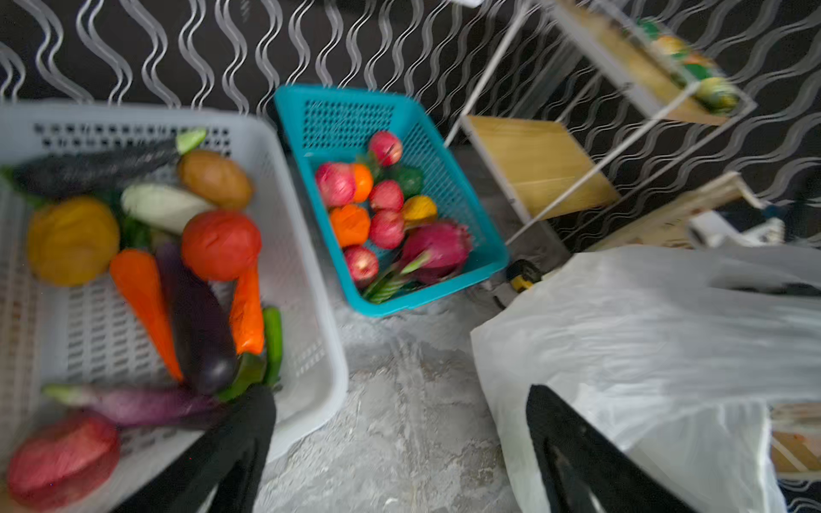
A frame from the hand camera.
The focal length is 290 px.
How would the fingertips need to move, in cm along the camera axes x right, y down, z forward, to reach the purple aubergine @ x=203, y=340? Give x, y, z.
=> [-18.0, 3.4, 16.6]
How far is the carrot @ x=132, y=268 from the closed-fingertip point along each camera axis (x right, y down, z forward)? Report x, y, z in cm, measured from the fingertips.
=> [-27.8, -2.4, 20.1]
